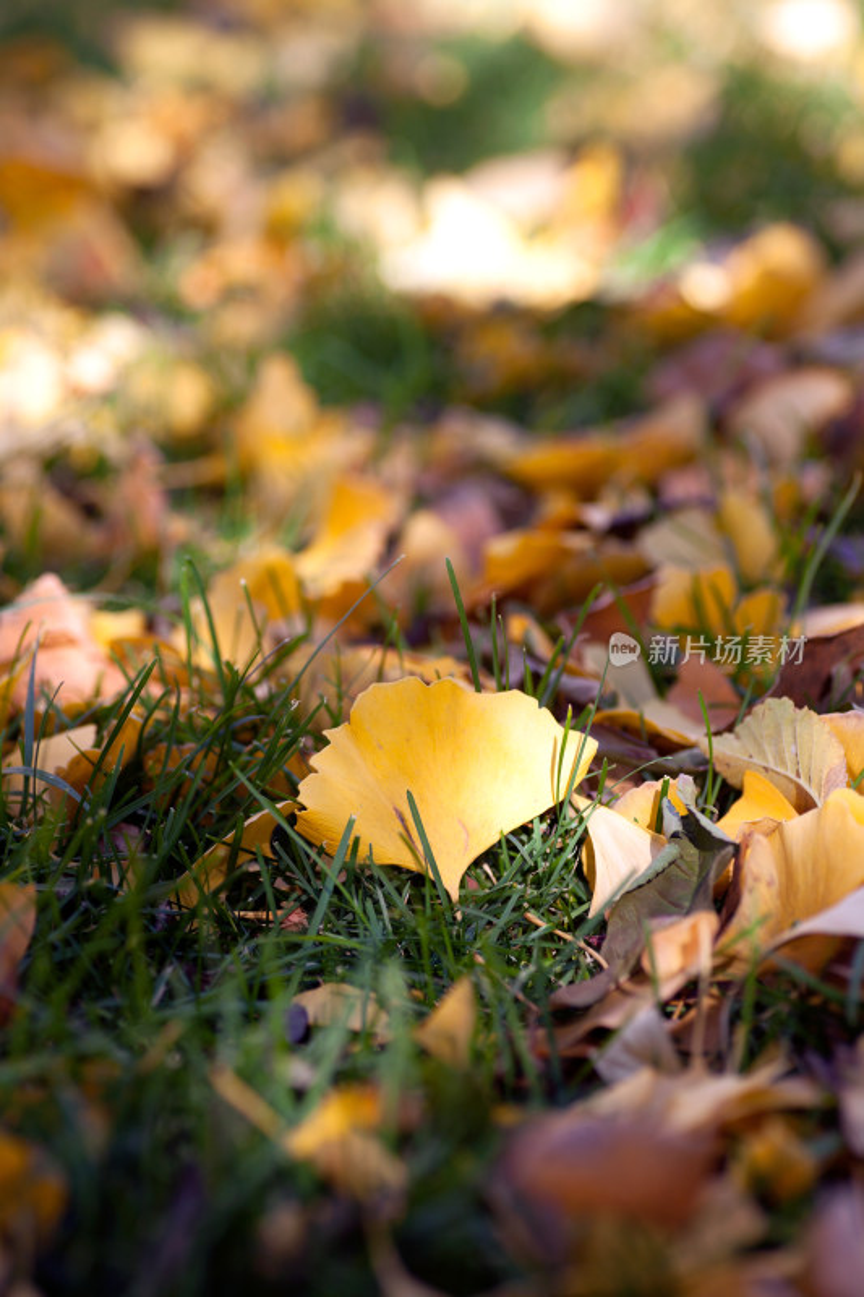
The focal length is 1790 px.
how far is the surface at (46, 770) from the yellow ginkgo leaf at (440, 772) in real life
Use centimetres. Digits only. 9.7
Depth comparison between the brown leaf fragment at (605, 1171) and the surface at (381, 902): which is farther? surface at (381, 902)
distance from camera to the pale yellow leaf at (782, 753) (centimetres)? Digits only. 41.4
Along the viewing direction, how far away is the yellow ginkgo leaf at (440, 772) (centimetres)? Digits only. 41.0
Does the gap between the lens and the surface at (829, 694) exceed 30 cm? yes
